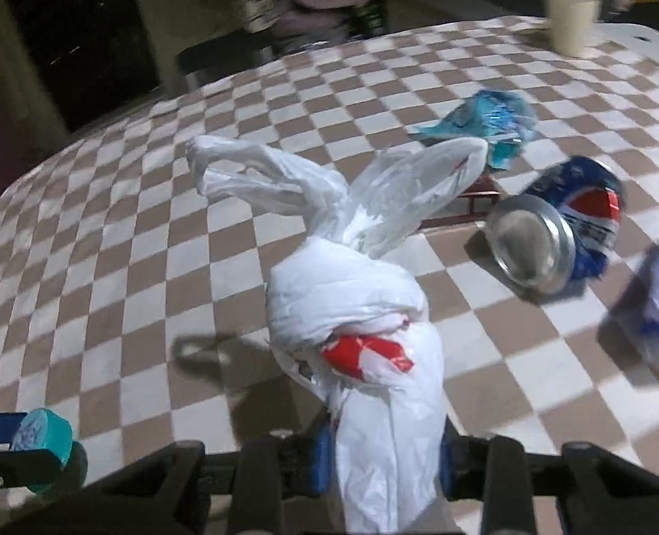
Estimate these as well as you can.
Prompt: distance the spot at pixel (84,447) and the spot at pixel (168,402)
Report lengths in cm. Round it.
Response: 7 centimeters.

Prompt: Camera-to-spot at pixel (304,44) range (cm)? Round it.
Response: 212 centimeters.

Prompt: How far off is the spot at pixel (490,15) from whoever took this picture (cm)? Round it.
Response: 126 centimeters.

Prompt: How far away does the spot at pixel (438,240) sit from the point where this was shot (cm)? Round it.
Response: 30 centimeters.

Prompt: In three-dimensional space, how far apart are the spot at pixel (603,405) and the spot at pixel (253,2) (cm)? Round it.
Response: 200 centimeters.

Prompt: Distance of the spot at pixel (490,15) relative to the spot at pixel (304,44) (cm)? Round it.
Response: 115 centimeters.

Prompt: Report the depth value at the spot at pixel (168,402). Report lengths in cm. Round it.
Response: 25 centimeters.

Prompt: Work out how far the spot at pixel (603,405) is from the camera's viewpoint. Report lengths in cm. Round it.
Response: 19 centimeters.

